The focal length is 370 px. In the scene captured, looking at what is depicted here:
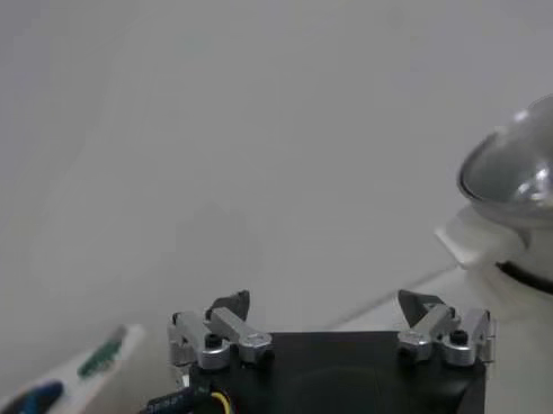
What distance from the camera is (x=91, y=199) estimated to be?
63.2cm

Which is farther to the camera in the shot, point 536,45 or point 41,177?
point 41,177

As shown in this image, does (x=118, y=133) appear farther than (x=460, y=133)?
Yes

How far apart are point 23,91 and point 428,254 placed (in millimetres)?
692

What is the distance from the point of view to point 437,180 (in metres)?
0.573

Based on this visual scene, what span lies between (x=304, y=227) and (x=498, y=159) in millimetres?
319

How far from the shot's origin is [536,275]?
0.255 m

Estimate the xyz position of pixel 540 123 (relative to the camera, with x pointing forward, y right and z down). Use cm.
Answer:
(37.9, 28.7, -9.1)

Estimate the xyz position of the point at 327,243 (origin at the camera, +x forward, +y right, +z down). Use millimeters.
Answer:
(618, 86, 62)

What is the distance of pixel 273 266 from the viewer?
63.7 centimetres

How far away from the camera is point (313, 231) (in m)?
0.614

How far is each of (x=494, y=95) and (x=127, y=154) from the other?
1.884 feet

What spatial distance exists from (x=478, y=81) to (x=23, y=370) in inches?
37.10

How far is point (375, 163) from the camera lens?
576mm

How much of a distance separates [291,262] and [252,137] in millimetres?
218

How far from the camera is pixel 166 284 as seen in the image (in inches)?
26.01

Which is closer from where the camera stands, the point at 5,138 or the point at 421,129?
the point at 421,129

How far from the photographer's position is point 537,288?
10.02 inches

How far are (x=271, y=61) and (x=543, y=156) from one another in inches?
14.96

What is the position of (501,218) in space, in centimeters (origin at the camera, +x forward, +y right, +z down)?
(25.2, 16.2, 0.8)

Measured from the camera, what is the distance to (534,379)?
0.350m
